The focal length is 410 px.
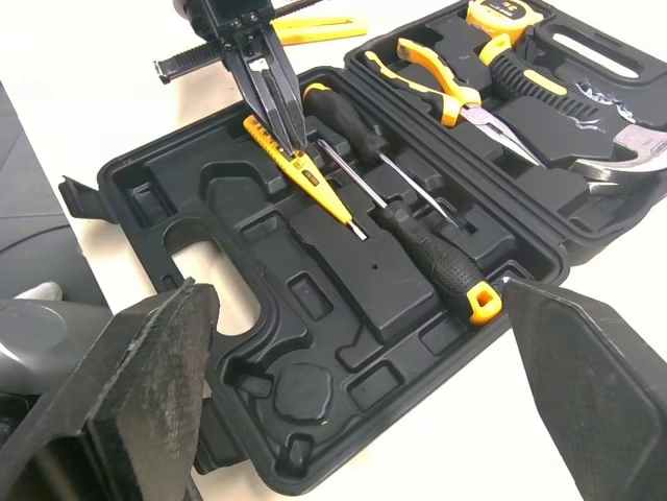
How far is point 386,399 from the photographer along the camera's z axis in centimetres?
20.2

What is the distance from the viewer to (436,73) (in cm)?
31.1

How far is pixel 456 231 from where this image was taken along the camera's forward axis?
0.788 feet

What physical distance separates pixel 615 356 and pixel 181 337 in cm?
7.3

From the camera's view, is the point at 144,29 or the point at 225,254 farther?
the point at 144,29

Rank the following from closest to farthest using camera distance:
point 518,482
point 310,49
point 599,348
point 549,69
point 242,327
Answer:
1. point 599,348
2. point 518,482
3. point 242,327
4. point 549,69
5. point 310,49

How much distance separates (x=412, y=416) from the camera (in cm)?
20.4

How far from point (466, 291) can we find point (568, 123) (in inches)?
6.09

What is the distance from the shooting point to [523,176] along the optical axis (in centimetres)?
25.2

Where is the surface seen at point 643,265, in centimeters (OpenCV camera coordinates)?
(18.8, 0.9, 24.4)

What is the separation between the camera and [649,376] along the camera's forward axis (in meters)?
0.058

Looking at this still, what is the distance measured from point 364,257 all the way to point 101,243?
17.2 centimetres

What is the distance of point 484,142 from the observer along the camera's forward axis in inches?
10.76

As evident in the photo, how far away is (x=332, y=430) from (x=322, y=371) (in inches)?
1.09

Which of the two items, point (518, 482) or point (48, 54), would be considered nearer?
point (518, 482)

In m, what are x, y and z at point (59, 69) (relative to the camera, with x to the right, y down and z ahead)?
(-0.253, -0.168, 0.375)

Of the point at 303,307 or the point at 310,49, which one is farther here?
the point at 310,49

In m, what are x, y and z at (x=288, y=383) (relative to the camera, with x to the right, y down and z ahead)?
(-0.022, 0.064, 0.197)

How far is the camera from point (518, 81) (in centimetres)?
30.1

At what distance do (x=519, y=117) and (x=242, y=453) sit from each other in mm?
267

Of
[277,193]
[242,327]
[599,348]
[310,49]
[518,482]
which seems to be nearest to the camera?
[599,348]

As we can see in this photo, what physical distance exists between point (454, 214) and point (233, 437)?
0.571 feet

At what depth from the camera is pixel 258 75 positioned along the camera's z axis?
0.252 m
